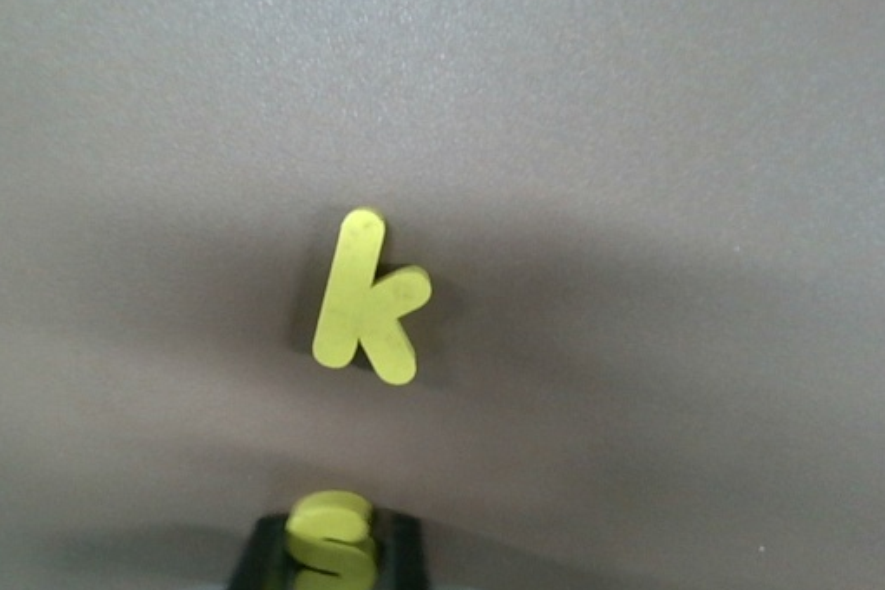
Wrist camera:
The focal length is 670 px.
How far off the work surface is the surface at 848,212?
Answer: 0.0 cm
